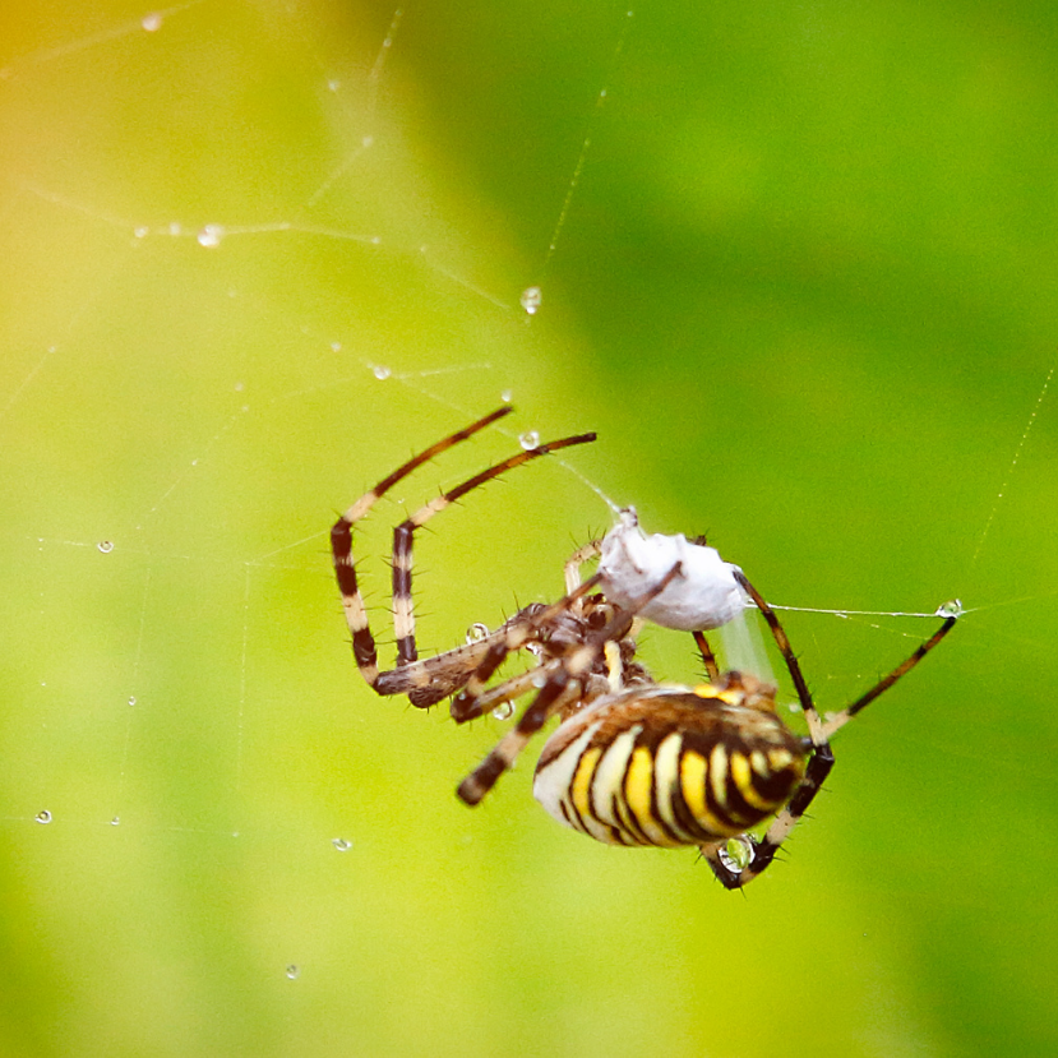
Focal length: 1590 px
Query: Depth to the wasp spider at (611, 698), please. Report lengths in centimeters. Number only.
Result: 6.5
